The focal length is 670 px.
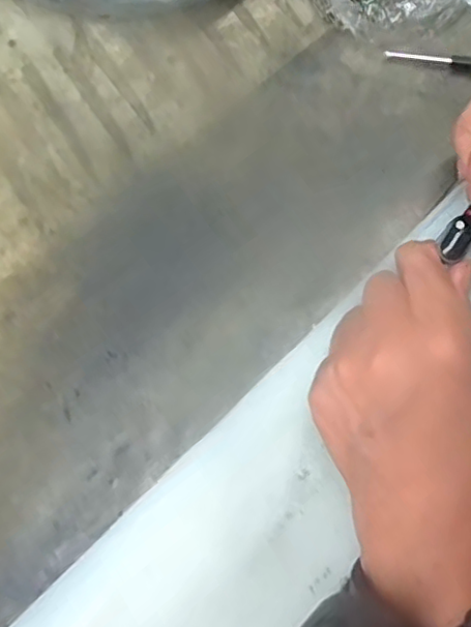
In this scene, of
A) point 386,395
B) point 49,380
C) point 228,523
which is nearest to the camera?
point 386,395

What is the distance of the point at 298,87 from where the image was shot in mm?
343

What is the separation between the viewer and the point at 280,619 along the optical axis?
0.295 metres

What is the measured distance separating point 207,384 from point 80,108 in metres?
0.167

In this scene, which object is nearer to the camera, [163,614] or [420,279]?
[420,279]

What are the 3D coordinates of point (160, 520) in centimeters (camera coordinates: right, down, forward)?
(-3.0, 8.7, 31.4)

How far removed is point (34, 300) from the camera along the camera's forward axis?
35.1 cm

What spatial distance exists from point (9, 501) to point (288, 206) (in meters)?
0.187

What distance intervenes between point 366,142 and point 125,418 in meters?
0.178

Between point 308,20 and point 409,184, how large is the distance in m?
0.110

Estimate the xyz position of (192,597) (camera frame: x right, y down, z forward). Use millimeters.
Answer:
(-16, 116, 305)

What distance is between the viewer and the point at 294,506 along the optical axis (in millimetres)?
302

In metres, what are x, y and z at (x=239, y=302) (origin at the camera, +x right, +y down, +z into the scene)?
(0.003, -0.007, 0.330)

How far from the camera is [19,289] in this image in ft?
1.160

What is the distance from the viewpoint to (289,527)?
301mm

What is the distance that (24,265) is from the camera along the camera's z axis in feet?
1.166

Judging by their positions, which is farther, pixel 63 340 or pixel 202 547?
pixel 63 340

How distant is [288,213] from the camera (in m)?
0.334

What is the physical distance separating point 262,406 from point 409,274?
90mm

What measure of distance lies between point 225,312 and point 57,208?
0.106 meters

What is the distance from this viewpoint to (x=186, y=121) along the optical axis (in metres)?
0.354

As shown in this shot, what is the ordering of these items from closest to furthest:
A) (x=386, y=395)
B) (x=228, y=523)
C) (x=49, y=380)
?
(x=386, y=395) < (x=228, y=523) < (x=49, y=380)
